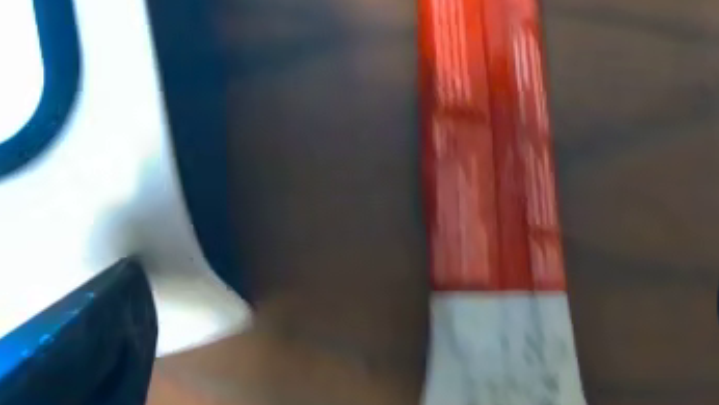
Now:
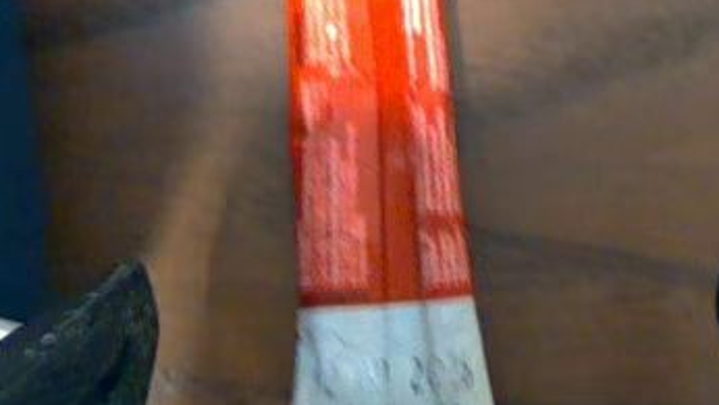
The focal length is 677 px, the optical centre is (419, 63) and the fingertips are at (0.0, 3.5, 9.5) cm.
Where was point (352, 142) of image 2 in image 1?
[474, 168]
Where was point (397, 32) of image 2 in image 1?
[510, 84]
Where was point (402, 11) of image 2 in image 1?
[513, 67]
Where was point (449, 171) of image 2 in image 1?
[551, 195]
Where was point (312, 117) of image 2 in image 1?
[441, 147]
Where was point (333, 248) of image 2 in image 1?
[462, 248]
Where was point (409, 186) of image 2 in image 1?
[521, 205]
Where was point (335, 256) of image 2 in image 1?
[464, 254]
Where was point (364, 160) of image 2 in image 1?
[484, 183]
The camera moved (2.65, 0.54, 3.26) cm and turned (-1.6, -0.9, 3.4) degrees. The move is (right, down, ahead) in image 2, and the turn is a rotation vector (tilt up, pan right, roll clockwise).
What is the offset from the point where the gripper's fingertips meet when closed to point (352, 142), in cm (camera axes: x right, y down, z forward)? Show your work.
Same point in image 1: (474, 168)
Lens distortion: small
Without the rotation = (474, 168) rotated by (1.6, 0.9, -3.4) degrees = (490, 145)
Parallax in x = 490 - 352 = 138 px
Pixels from centre = 490 - 419 = 71 px
Depth = (focal length · move right - pixels from centre · move ahead) / parallax = (677 · 2.65 - 71 · 3.26) / 138 = (1794.05 - 231.46) / 138 = 1562.59 / 138 = 11.3 cm
Right of the camera = (x - centre x) · depth / focal length = (352 - 419) · 11.3 / 677 = -1.1 cm
Down from the camera = (y - centre y) · depth / focal length = (142 - 63) · 11.3 / 677 = 1.3 cm
Offset = (right, down, depth) - fingertips = (-1.1, 1.3, 11.3) - (0.0, 3.5, 9.5) = (-1.1, -2.2, 1.8) cm
Between the fingers? no
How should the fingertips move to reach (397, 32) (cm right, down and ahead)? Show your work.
Same point in image 1: (510, 84)
Lens distortion: small
Without the rotation = (510, 84) rotated by (1.6, 0.9, -3.4) degrees = (521, 59)
Parallax in x = 521 - 397 = 124 px
Pixels from centre = 521 - 419 = 102 px
Depth = (focal length · move right - pixels from centre · move ahead) / parallax = (677 · 2.65 - 102 · 3.26) / 124 = (1794.05 - 332.52) / 124 = 1461.53 / 124 = 11.8 cm
Right of the camera = (x - centre x) · depth / focal length = (397 - 419) · 11.8 / 677 = -0.4 cm
Down from the camera = (y - centre y) · depth / focal length = (32 - 63) · 11.8 / 677 = -0.5 cm
Offset = (right, down, depth) - fingertips = (-0.4, -0.5, 11.8) - (0.0, 3.5, 9.5) = (-0.4, -4.0, 2.3) cm
Between the fingers? no
